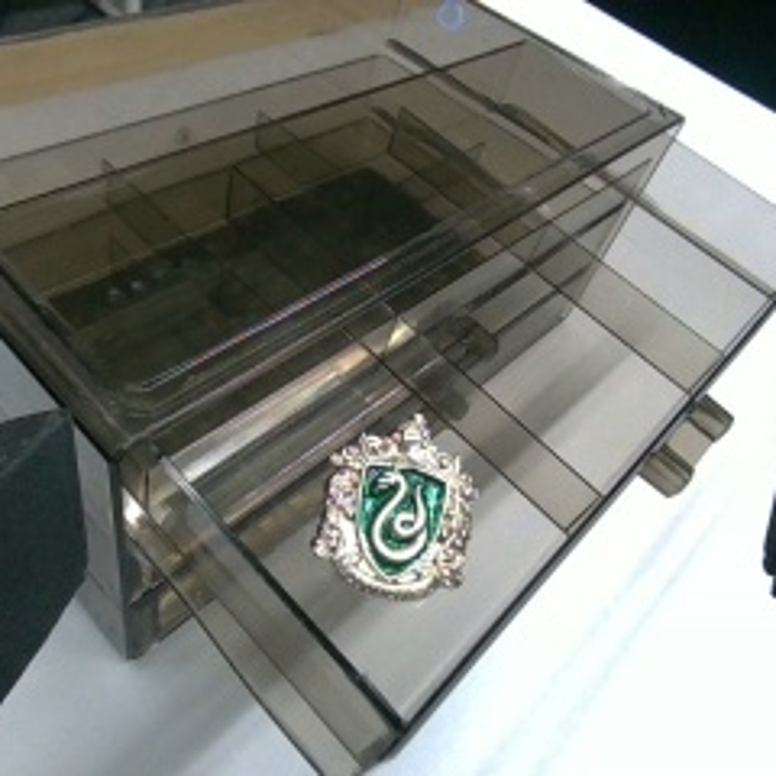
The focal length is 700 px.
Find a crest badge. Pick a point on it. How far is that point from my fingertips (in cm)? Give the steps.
Where the fingertips would meet: pixel (422, 434), depth ≈ 11.4 cm
Crest badge: pixel (392, 535), depth ≈ 14.8 cm
Forward = object depth − fingertip depth = 14.8 − 11.4 = 3.4 cm
Right of the fingertips ≈ -0.3 cm
Down from the fingertips ≈ 2.3 cm
Total distance = √(forward² + right² + down²) = √(3.4² + (-0.3)² + 2.3²) = 4.1 cm
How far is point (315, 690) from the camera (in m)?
0.116
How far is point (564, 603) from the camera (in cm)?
24.0
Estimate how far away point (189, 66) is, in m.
0.247
